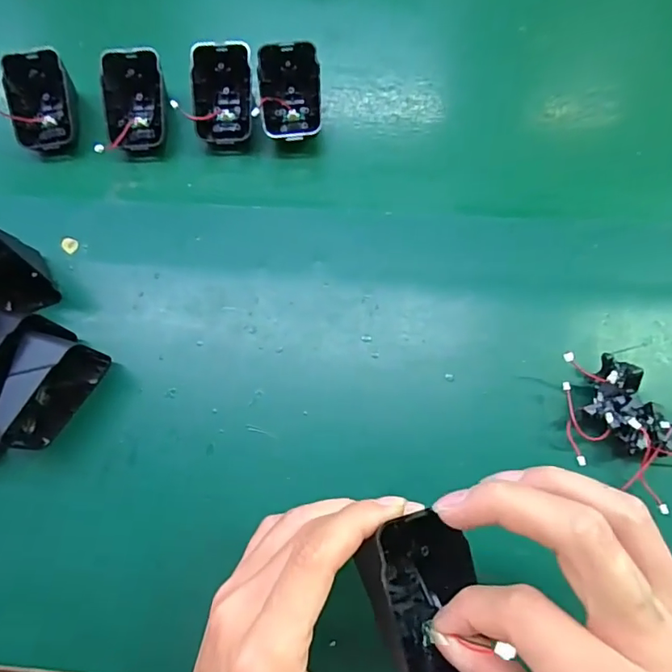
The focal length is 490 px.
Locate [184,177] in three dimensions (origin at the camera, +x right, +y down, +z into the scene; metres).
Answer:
(-0.115, -0.120, 0.374)

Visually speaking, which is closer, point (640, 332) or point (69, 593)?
point (69, 593)

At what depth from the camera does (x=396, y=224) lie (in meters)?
0.35

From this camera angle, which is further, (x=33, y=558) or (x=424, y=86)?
(x=424, y=86)

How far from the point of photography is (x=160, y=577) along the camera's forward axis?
28.2 cm

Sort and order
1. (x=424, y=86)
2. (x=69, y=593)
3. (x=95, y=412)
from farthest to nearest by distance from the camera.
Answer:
(x=424, y=86)
(x=95, y=412)
(x=69, y=593)

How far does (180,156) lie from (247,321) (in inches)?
6.07

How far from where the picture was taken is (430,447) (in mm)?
301

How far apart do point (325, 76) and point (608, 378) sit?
0.31 metres

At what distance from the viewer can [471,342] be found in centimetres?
31.7

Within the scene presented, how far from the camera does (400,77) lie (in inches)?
15.67

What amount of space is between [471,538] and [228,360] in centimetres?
18.1

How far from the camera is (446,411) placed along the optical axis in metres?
0.31

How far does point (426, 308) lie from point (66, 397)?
0.783 ft

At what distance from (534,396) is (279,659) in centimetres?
20.6

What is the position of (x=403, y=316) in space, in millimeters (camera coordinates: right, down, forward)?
(44, -13, 325)

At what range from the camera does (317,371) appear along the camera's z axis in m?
0.32

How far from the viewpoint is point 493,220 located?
1.136ft

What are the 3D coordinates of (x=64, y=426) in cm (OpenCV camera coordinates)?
(-17.2, 5.7, 31.3)

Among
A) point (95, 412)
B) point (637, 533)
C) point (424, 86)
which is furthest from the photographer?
point (424, 86)

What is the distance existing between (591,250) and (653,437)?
0.417 ft

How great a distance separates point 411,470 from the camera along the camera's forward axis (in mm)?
298
